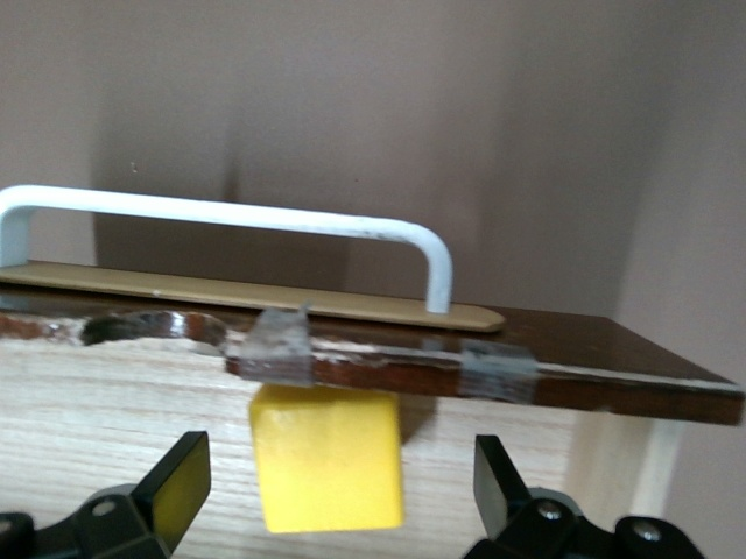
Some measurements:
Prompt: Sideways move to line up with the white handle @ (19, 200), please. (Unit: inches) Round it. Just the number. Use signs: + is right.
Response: -4

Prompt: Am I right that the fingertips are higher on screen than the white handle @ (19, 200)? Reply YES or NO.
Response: NO.

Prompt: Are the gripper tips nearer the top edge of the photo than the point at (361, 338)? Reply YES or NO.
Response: NO.

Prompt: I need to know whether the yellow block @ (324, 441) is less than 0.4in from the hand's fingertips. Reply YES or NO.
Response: NO.

